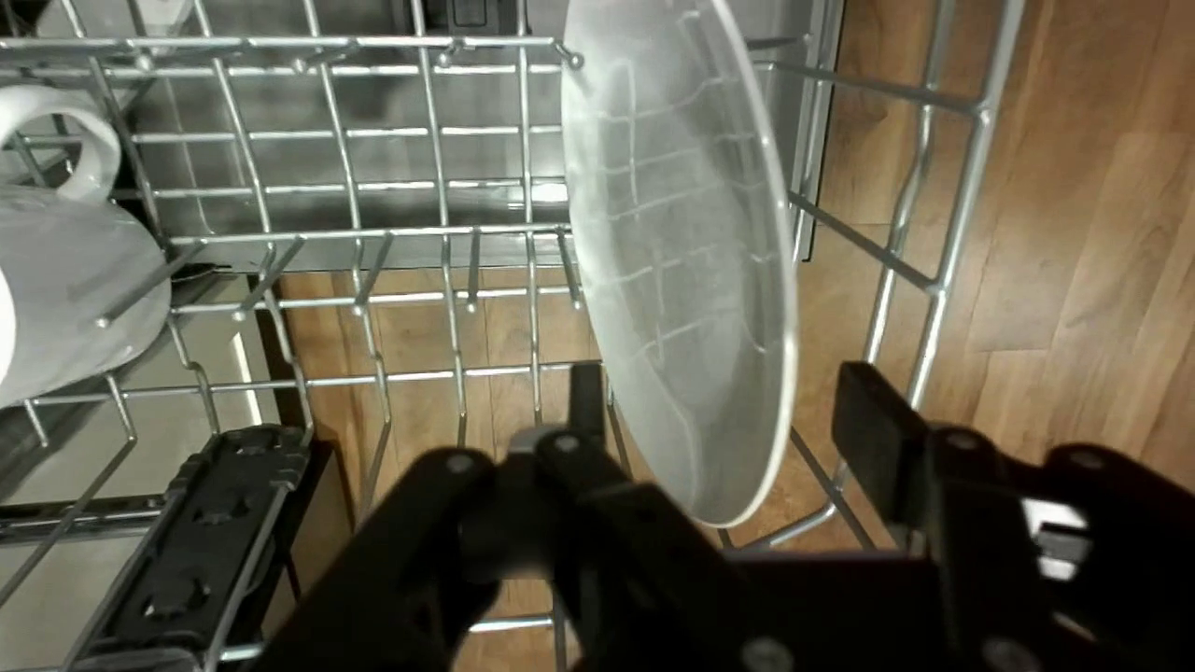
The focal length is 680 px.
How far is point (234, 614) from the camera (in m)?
0.27
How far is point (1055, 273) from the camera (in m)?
1.05
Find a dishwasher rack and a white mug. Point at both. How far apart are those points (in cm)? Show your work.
Dishwasher rack: pixel (105, 63), depth ≈ 27.9 cm
White mug: pixel (80, 253), depth ≈ 25.9 cm
Offset in the image plane ≈ 8.0 cm
Depth offset = 27.9 - 25.9 = 2.0 cm
Distance = √(offset in the image plane² + depth offset²) = √(8.0² + 2.0²) = 8.2 cm
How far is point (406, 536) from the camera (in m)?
0.10
